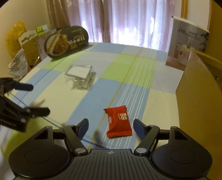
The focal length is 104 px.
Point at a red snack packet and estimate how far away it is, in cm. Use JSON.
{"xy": [119, 122], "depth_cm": 18.2}
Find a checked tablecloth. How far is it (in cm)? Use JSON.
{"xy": [66, 99], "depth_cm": 24.9}
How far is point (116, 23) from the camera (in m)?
1.057
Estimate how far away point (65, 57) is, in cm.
41.7
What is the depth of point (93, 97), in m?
0.248
